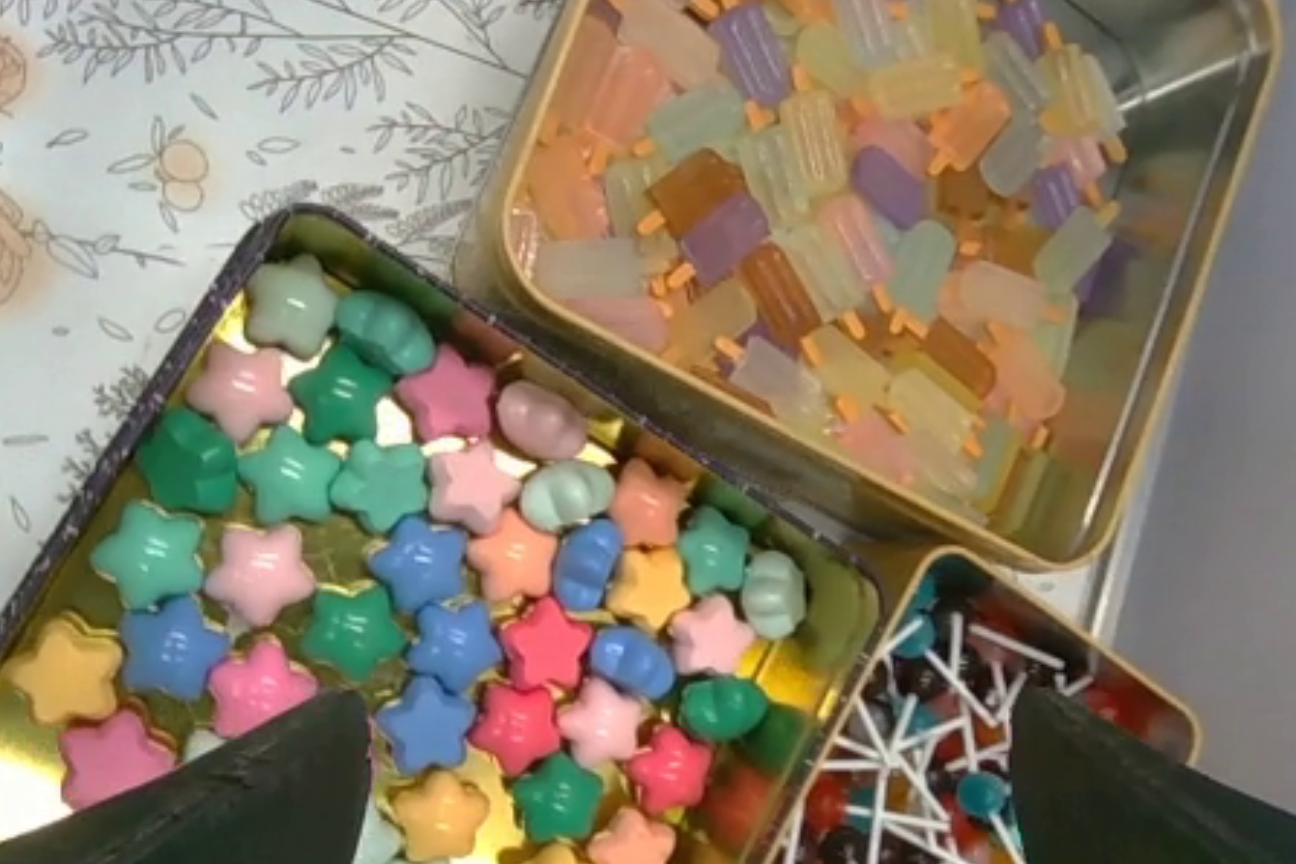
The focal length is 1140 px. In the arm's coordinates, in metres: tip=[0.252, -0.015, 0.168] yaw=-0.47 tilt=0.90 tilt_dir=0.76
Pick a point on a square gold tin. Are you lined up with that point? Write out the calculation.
Square gold tin: at (1178, 18)
Where the gripper would land if lowered vertically: (471, 622)
Error right in the picture ≈ 0.213 m
Error up in the picture ≈ 0.179 m
Picture right, in the arm's axes = (cos(yaw), sin(yaw)) = (cos(-0.47), sin(-0.47)) = (0.892, -0.453)
Picture up, in the arm's axes = (-sin(yaw), cos(yaw)) = (0.453, 0.892)
Move = error right * picture right + error up * picture up = 0.213 * (0.892, -0.453) + 0.179 * (0.453, 0.892) = (0.271, 0.063) m
Goal = tip + move = (0.252, -0.015) + (0.271, 0.063) = (0.523, 0.048) m
Length of the move = sqrt(0.271^2 + 0.063^2) = 0.278 m
Lined up (within 0.02 m)? 0.278 >= 0.02, so no
